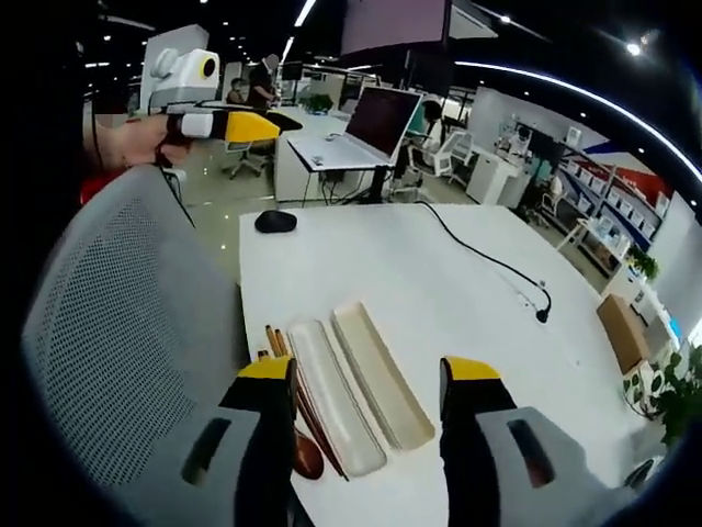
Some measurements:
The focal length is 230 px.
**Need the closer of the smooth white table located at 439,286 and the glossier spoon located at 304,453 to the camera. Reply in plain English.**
the glossier spoon

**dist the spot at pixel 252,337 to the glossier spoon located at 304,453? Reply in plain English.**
~18.2 cm

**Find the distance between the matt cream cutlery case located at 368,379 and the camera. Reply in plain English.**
Around 28.8 cm.

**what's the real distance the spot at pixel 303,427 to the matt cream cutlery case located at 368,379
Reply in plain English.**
About 11.1 cm apart.

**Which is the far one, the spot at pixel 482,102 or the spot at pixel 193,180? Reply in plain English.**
That would be the spot at pixel 482,102.

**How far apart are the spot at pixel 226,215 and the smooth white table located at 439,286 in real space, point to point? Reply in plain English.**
Straight line: 204.7 cm.

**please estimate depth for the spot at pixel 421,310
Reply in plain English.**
41.2 cm, roughly.

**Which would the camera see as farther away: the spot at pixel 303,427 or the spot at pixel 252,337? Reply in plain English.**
The spot at pixel 252,337 is deeper.

